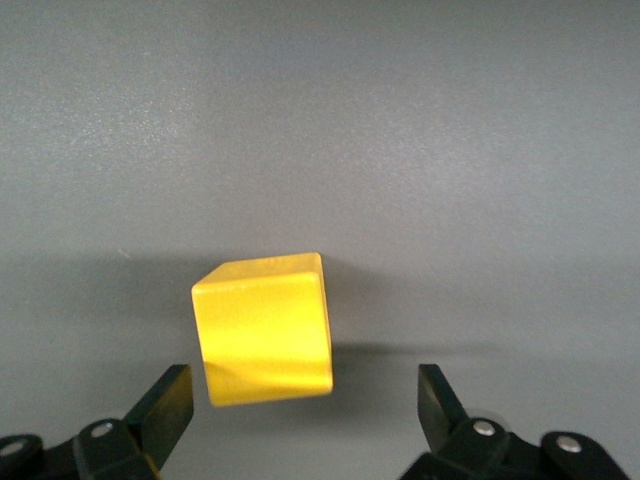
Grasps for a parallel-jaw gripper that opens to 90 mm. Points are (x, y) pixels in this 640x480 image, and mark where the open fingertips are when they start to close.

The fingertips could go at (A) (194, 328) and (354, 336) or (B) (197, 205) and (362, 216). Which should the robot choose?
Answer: A

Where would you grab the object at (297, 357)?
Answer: [[194, 326], [350, 306]]

